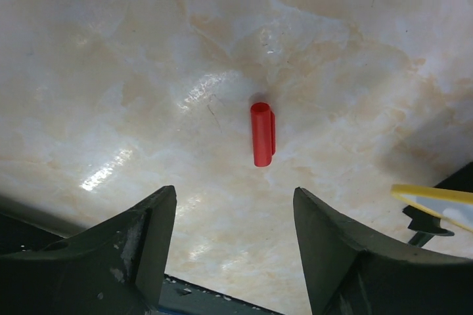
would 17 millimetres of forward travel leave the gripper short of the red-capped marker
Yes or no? yes
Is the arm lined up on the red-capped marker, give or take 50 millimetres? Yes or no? yes
